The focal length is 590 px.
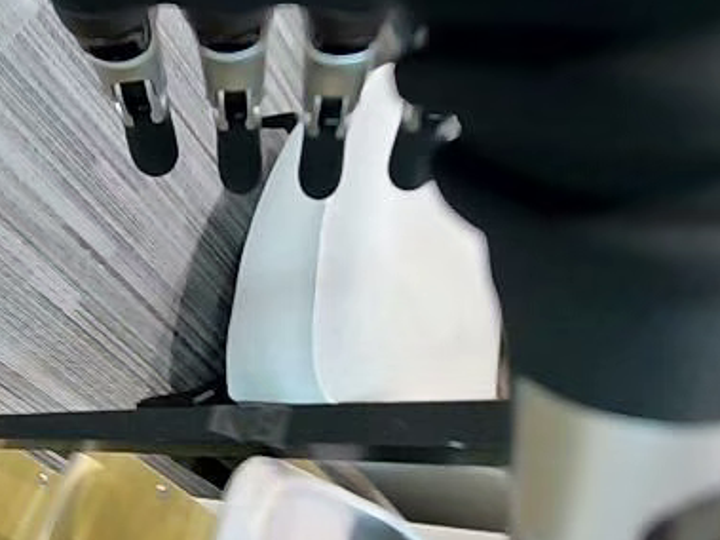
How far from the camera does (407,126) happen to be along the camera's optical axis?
0.14 m

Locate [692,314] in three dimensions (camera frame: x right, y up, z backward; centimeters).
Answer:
(3.9, -0.5, -7.2)

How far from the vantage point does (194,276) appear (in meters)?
0.98

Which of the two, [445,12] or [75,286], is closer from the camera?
[445,12]

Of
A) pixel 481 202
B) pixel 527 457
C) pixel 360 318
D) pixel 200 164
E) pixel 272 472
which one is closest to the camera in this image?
pixel 481 202

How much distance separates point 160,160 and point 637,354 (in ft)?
0.44

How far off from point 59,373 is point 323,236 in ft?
1.25

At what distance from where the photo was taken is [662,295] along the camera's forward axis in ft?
0.23

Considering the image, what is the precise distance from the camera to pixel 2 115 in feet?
2.34

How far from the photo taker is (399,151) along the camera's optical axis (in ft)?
0.50

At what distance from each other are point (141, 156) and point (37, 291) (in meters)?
0.66

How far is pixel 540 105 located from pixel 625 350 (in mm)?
33

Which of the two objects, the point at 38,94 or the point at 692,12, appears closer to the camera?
the point at 692,12

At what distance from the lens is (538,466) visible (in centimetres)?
9.9

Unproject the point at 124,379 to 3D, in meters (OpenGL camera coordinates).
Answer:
(-0.334, -0.155, -0.811)

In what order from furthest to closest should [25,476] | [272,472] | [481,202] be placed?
1. [25,476]
2. [272,472]
3. [481,202]

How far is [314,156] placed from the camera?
0.16 m

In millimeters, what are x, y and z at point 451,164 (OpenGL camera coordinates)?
(12, 14, -82)

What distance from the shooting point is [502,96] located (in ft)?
0.22

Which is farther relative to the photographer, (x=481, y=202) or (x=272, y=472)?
(x=272, y=472)

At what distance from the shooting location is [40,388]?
697 mm

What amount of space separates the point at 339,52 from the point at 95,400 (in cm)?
76.0

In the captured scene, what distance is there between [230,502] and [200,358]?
691 millimetres
